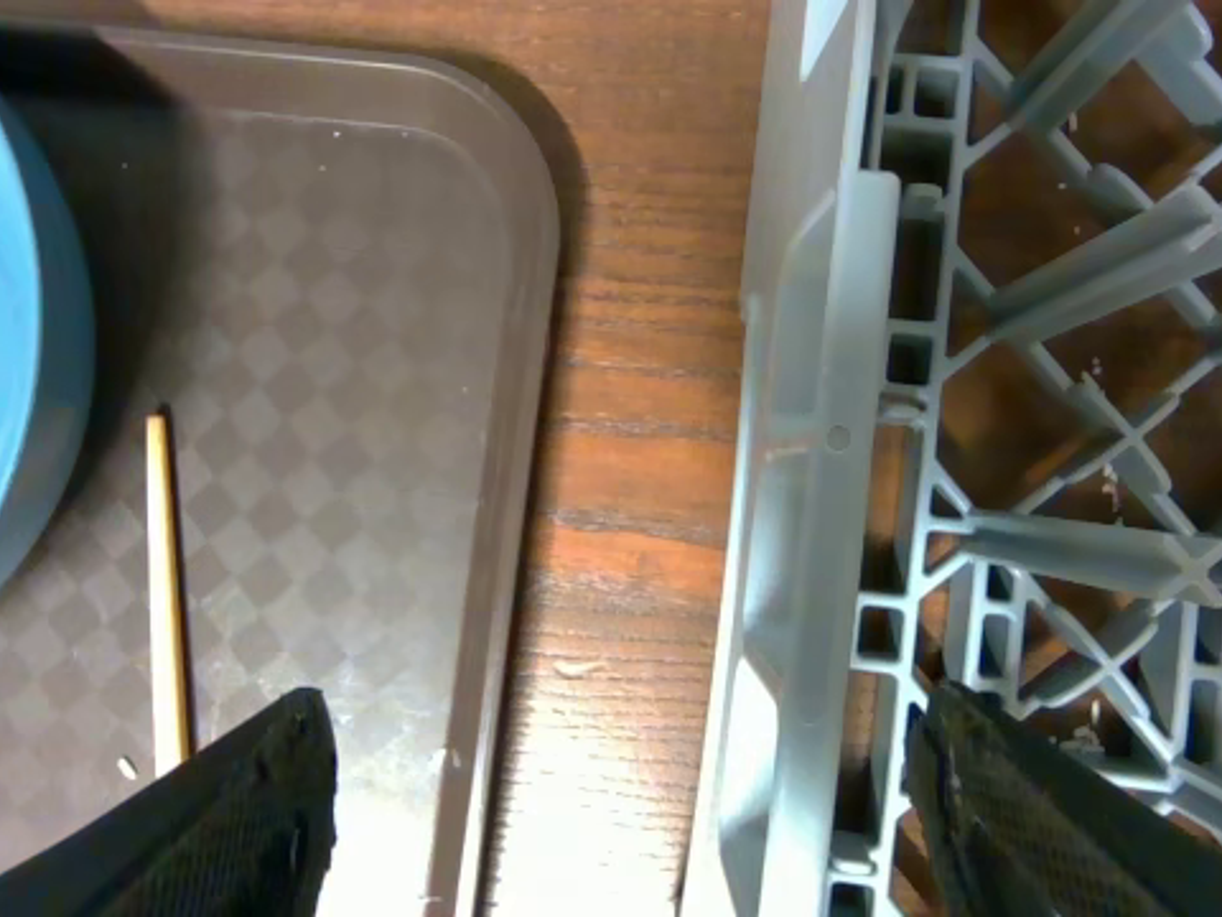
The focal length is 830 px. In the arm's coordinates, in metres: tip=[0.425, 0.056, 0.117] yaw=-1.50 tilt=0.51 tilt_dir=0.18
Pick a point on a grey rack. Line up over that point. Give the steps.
Grey rack: at (869, 151)
Spot straight below the gripper: (640, 621)
Gap right in the image ≈ 0.039 m
Gap up in the image ≈ 0.086 m
Image right, in the arm's axes = (cos(yaw), sin(yaw)) = (cos(-1.50), sin(-1.50)) = (0.071, -0.997)
Image up, in the arm's axes = (-sin(yaw), cos(yaw)) = (0.997, 0.071)
Move = gap right × image right + gap up × image up = 0.039 × (0.071, -0.997) + 0.086 × (0.997, 0.071) = (0.089, -0.033) m
Goal = tip + move = (0.425, 0.056) + (0.089, -0.033) = (0.514, 0.023) m
Distance to move = √(0.089² + (-0.033)²) = 0.095 m
Lined up to begin with (within 0.02 m)? 0.095 ≥ 0.02, so no
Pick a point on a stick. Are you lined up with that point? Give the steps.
Stick: at (169, 691)
Spot straight below the gripper: (640, 621)
Gap right in the image ≈ -0.129 m
Gap up in the image ≈ -0.022 m
Image right, in the arm's axes = (cos(yaw), sin(yaw)) = (cos(-1.50), sin(-1.50)) = (0.071, -0.997)
Image up, in the arm's axes = (-sin(yaw), cos(yaw)) = (0.997, 0.071)
Move = gap right × image right + gap up × image up = -0.129 × (0.071, -0.997) + (-0.022) × (0.997, 0.071) = (-0.031, 0.127) m
Goal = tip + move = (0.425, 0.056) + (-0.031, 0.127) = (0.394, 0.183) m
Distance to move = √((-0.031)² + 0.127²) = 0.131 m
Lined up (within 0.02 m)? 0.131 ≥ 0.02, so no
